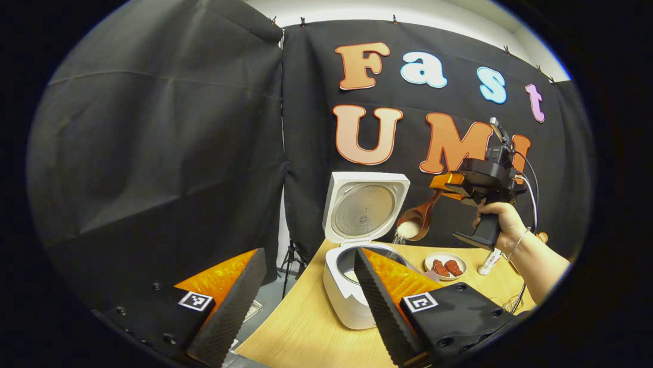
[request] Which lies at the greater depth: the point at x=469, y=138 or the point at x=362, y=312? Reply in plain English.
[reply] For the point at x=469, y=138 versus the point at x=362, y=312, the deeper object is the point at x=469, y=138.
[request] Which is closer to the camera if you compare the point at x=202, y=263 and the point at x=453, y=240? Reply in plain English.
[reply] For the point at x=202, y=263 versus the point at x=453, y=240, closer to the camera is the point at x=202, y=263.
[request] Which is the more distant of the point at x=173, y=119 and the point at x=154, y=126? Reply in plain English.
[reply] In this photo, of the point at x=173, y=119 and the point at x=154, y=126, the more distant one is the point at x=173, y=119.
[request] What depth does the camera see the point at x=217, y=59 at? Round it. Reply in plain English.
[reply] Along the camera's viewing axis, the point at x=217, y=59 is 18 in out.
